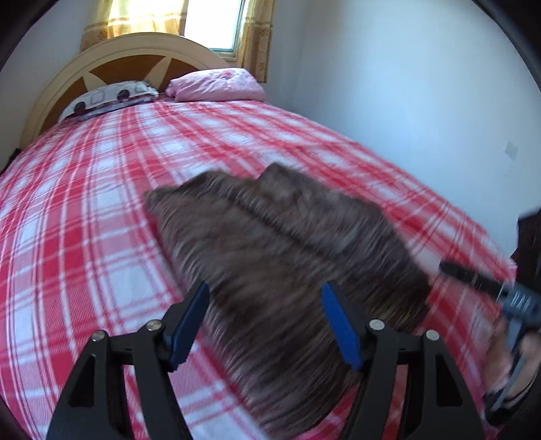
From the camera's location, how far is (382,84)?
1.024 metres

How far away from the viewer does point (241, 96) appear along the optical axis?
40.33 inches

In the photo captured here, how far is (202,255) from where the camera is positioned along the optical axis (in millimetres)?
154

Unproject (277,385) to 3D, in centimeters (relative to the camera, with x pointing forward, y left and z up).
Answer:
(9.9, -0.8, -9.3)

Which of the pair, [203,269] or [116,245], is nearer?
[203,269]

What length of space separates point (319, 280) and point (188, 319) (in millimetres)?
108

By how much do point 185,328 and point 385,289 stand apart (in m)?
0.164

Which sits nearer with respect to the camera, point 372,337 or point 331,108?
point 372,337

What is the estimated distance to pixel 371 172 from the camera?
476 mm

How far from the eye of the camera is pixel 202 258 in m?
0.151

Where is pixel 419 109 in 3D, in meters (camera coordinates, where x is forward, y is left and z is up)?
(0.876, -1.000, 0.781)

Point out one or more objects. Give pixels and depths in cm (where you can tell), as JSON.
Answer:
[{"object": "bed", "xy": [84, 210]}, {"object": "garment", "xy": [280, 257], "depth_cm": 16.9}, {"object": "headboard", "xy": [112, 64]}, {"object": "window", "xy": [212, 24]}]

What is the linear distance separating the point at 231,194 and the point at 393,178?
478mm

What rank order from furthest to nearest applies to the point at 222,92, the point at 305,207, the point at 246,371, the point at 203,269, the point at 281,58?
the point at 281,58, the point at 222,92, the point at 305,207, the point at 203,269, the point at 246,371

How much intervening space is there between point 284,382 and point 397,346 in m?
0.075

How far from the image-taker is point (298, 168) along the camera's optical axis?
0.403 metres

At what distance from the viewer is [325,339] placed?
0.382 ft

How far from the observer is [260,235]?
0.187 metres
